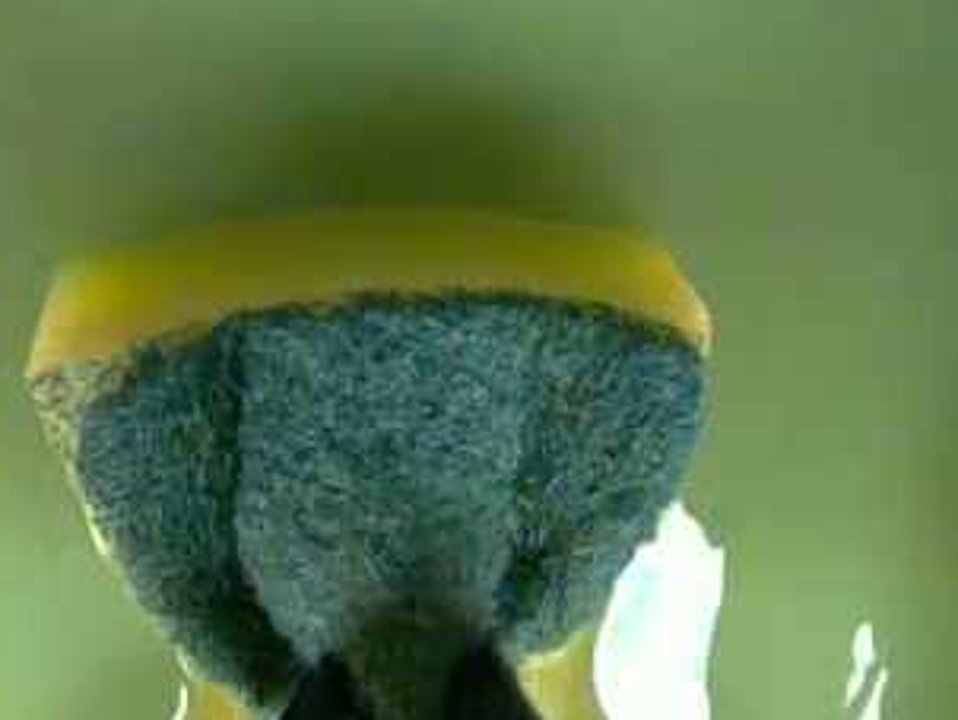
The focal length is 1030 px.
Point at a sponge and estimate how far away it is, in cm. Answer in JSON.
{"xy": [369, 401], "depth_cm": 8.3}
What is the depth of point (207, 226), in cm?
9.7
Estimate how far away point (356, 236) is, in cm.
9.2
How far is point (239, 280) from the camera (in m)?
0.09
